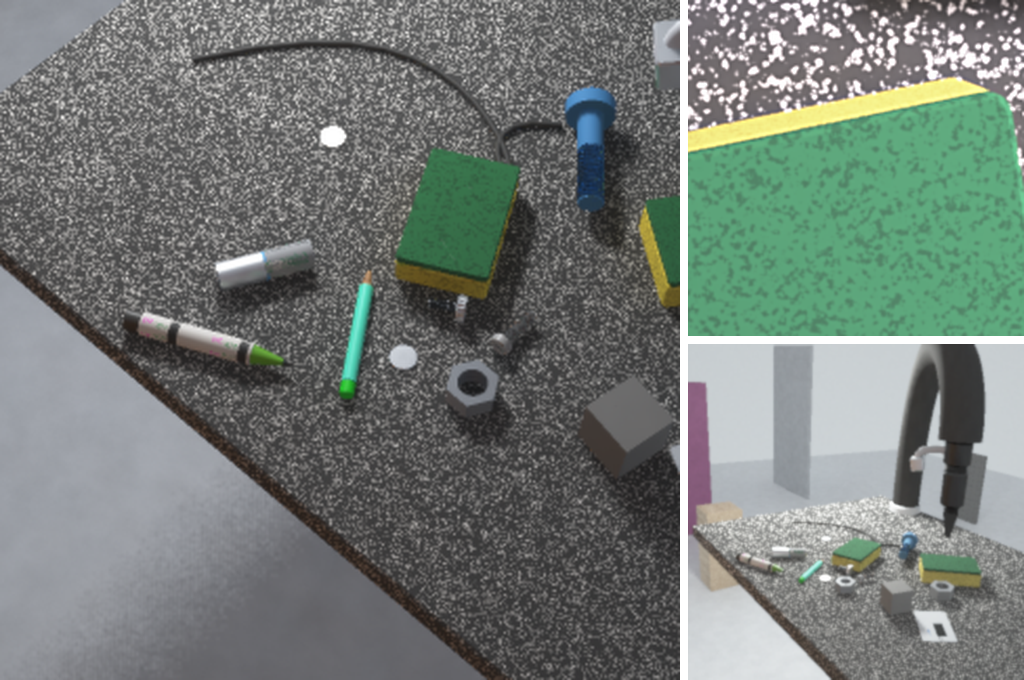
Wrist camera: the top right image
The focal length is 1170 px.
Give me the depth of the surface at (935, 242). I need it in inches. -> about 7.5 in
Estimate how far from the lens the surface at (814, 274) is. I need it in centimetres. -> about 19.0 cm
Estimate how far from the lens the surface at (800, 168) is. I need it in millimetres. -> about 187 mm
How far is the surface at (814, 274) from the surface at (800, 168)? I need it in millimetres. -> about 18 mm
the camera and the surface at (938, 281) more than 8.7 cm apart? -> yes
